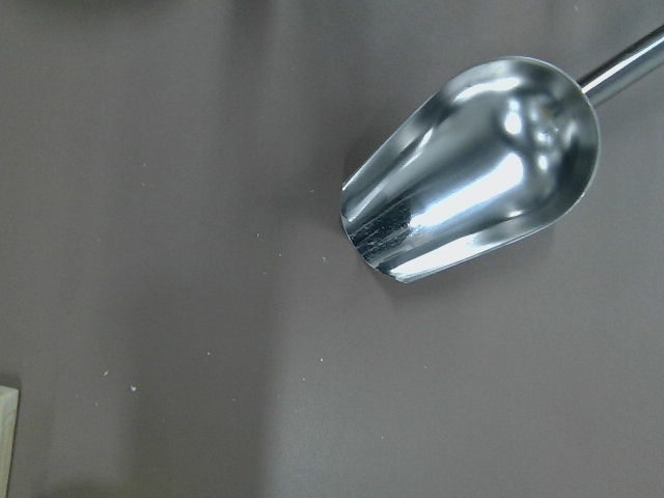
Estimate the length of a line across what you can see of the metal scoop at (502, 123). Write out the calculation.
True size ≈ 9.6 cm
Opposite edges: (479, 65), (544, 228)
Size in the image = √((544 - 479)² + (228 - 65)²) = 175 px
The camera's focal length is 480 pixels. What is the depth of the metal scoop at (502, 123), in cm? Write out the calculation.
Depth = focal length · true size / size in the image = 480 · 9.6 / 175 = 26.3 cm
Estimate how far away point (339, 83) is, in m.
0.298
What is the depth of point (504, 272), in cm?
29.9
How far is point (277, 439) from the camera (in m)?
0.297
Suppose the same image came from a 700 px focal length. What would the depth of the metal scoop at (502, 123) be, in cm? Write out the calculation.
Depth = focal length · true size / size in the image = 700 · 9.6 / 175 = 38.4 cm
